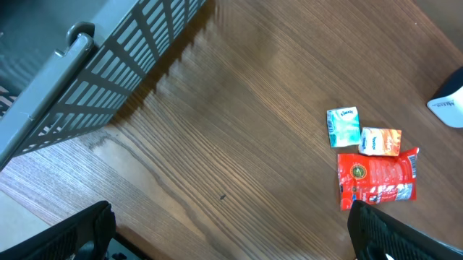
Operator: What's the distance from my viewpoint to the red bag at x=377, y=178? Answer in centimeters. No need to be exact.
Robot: 45
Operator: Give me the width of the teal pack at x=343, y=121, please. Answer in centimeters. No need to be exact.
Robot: 6
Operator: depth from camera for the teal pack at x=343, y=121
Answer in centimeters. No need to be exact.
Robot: 44
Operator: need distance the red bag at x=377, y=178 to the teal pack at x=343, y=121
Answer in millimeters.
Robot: 129
